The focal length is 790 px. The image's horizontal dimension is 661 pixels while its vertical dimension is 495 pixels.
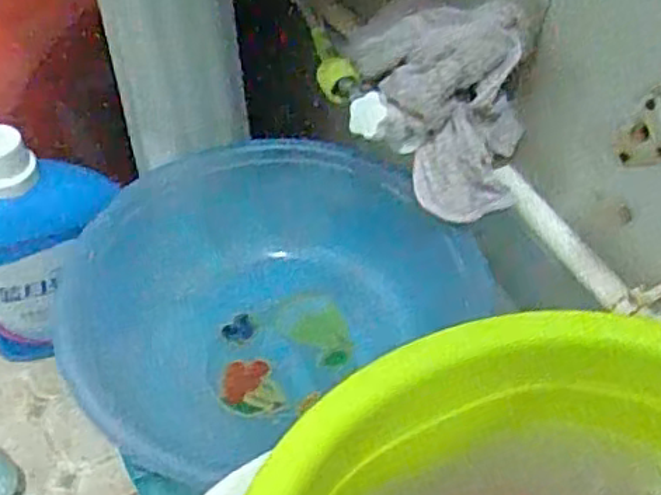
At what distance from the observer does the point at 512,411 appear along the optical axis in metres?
0.435

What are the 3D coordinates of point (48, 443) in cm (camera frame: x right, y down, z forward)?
(-30.9, 21.5, 86.6)

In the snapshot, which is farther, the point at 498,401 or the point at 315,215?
the point at 315,215

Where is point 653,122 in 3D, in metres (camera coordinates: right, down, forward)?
(0.227, -0.088, 0.552)

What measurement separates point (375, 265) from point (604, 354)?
31.1cm

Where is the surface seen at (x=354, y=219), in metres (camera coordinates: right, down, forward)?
(0.021, -0.025, 0.703)

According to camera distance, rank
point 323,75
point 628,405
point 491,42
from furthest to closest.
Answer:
point 323,75 → point 491,42 → point 628,405

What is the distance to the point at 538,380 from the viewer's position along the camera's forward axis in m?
0.432

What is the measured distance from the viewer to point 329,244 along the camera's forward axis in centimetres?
71.4

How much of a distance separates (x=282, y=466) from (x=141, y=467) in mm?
473

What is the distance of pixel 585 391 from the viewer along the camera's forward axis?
1.415 feet

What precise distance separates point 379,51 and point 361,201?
13.5 cm

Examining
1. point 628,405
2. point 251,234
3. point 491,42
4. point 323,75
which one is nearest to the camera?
point 628,405

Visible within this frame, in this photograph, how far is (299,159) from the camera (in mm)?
685

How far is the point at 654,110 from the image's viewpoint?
1.802 feet

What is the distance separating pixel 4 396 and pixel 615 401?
703mm

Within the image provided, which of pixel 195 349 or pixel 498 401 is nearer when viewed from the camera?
pixel 498 401

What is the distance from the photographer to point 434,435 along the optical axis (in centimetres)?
42.9

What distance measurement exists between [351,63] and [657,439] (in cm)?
37.1

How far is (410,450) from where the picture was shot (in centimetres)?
42.3

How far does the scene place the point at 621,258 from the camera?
2.107 feet

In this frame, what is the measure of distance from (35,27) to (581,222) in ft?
1.788

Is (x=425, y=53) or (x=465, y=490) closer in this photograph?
(x=465, y=490)
